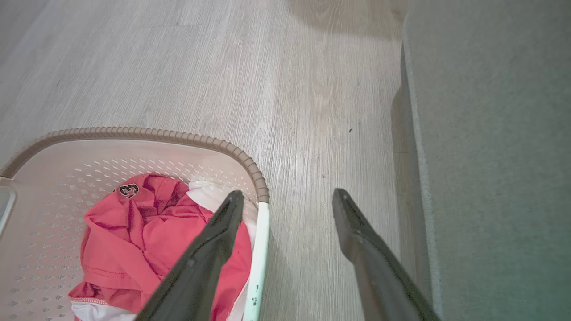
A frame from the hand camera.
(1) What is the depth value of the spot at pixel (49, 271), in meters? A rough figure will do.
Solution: 0.25 m
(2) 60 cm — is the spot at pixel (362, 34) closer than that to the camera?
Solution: Yes
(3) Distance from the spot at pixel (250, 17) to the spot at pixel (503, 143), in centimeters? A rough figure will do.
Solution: 50 cm
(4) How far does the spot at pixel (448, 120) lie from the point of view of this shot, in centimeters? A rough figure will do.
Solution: 17 cm
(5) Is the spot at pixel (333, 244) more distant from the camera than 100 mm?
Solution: Yes
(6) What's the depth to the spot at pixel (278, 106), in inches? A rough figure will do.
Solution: 15 in
